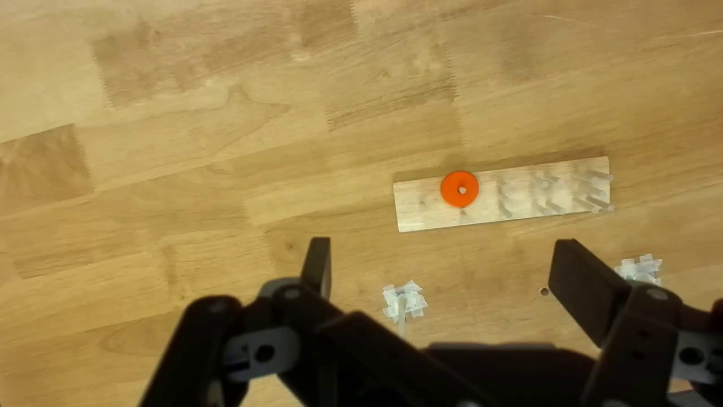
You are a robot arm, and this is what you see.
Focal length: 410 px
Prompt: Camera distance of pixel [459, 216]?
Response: 42.8 cm

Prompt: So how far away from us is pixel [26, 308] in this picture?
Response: 49.7 cm

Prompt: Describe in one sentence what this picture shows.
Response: A black gripper is over a wooden surface on which lies a pale wooden board with pegs, one of them holding an orange ring.

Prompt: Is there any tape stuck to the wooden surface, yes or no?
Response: Yes, whitish pieces of tape.

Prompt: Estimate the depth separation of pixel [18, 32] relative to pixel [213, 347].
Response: 33.9 cm

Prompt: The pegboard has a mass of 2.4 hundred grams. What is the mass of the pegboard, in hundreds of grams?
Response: The pegboard has a mass of 2.4 hundred grams.

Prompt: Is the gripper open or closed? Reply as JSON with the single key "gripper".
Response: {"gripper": "open"}

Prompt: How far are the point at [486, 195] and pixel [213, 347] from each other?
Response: 36.8 cm

